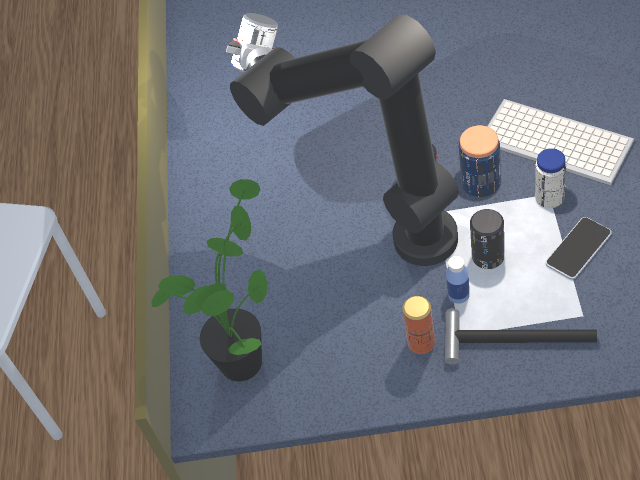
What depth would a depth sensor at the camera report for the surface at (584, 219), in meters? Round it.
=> Approx. 2.4 metres.
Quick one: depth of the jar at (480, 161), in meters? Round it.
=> Approx. 2.3 metres.
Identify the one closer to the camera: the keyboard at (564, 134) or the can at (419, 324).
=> The can.
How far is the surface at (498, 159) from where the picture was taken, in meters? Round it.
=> Approx. 2.4 metres.
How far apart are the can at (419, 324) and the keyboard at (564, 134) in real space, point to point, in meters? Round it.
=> Approx. 0.6 metres.
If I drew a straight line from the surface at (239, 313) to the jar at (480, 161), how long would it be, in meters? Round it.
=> Approx. 0.6 metres.
